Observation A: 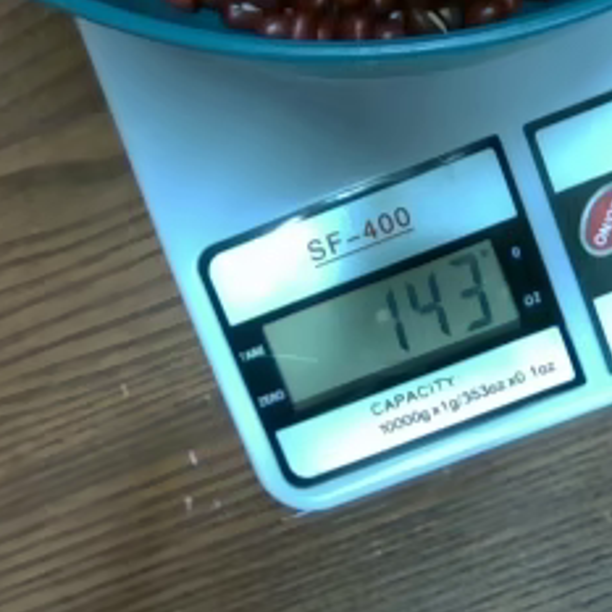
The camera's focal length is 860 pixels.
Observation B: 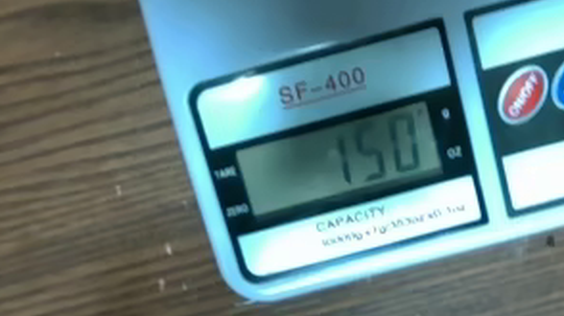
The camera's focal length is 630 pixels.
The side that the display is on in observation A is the right.
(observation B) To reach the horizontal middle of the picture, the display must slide left.
